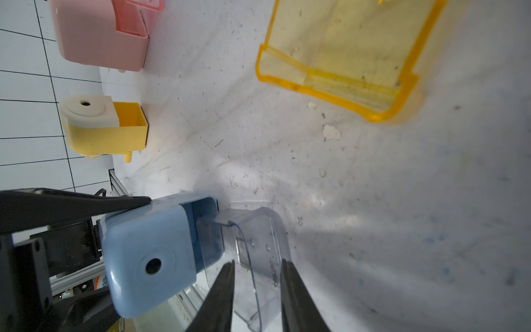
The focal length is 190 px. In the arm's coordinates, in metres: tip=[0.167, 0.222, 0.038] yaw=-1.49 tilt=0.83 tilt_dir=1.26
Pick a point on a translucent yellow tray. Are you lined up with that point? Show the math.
Translucent yellow tray: at (341, 51)
Spot straight below the gripper: (290, 248)
Gap right in the picture ~ 0.025 m
Gap up in the picture ~ 0.096 m
Picture right, in the arm's axes = (cos(yaw), sin(yaw)) = (cos(-1.49), sin(-1.49)) = (0.081, -0.997)
Picture up, in the arm's axes = (-sin(yaw), cos(yaw)) = (0.997, 0.081)
Move = gap right * picture right + gap up * picture up = 0.025 * (0.081, -0.997) + 0.096 * (0.997, 0.081) = (0.098, -0.017) m
New position = tip + move = (0.167, 0.222) + (0.098, -0.017) = (0.265, 0.205) m
Distance to move = sqrt(0.098**2 + (-0.017)**2) = 0.099 m
Lined up (within 0.02 m)? 0.099 >= 0.02, so no
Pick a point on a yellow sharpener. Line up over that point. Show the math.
Yellow sharpener: at (104, 126)
Spot straight below the gripper: (290, 248)
Gap right in the picture ~ -0.230 m
Gap up in the picture ~ 0.069 m
Picture right, in the arm's axes = (cos(yaw), sin(yaw)) = (cos(-1.49), sin(-1.49)) = (0.081, -0.997)
Picture up, in the arm's axes = (-sin(yaw), cos(yaw)) = (0.997, 0.081)
Move = gap right * picture right + gap up * picture up = -0.230 * (0.081, -0.997) + 0.069 * (0.997, 0.081) = (0.050, 0.235) m
New position = tip + move = (0.167, 0.222) + (0.050, 0.235) = (0.217, 0.457) m
Distance to move = sqrt(0.050**2 + 0.235**2) = 0.240 m
Lined up to begin with (within 0.02 m)? 0.240 >= 0.02, so no
